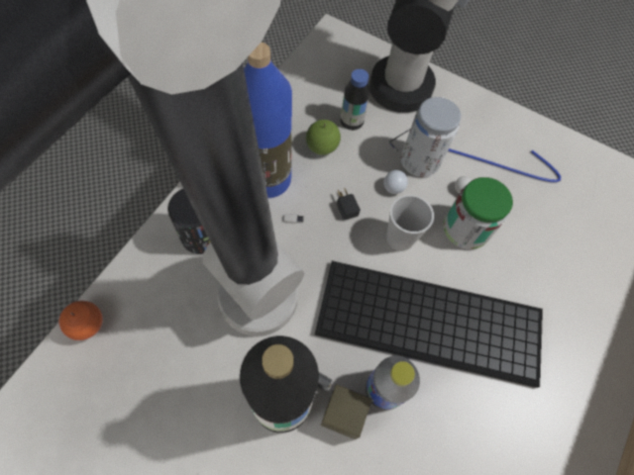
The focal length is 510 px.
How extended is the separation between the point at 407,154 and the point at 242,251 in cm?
47.0

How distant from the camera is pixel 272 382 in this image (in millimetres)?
508

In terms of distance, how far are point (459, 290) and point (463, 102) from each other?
0.415m

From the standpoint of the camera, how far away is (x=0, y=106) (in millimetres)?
229

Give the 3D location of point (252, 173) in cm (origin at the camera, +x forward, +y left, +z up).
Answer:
(43.7, 5.6, 5.5)

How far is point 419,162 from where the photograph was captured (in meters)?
0.911

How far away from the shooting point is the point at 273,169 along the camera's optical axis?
83.8 centimetres

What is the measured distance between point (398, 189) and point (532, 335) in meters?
0.327

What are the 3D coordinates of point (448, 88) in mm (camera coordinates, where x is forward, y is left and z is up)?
(1051, -271, 308)

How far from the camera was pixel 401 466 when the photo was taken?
74.1 cm

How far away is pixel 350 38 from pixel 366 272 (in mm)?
550

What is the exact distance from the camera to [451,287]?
2.835 feet

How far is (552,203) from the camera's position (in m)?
0.945

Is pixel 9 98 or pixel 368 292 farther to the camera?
pixel 368 292

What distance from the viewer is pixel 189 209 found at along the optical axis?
2.557 feet

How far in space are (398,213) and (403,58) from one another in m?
0.291

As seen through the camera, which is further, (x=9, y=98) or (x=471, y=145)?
(x=471, y=145)

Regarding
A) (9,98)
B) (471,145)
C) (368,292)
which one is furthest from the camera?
(471,145)

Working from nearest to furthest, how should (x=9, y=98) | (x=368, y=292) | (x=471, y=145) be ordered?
(x=9, y=98) → (x=368, y=292) → (x=471, y=145)

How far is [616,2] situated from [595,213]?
63.56 inches

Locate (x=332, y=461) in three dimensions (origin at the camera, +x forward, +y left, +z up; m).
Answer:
(0.739, -0.022, -0.327)

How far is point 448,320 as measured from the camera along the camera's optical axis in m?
0.822
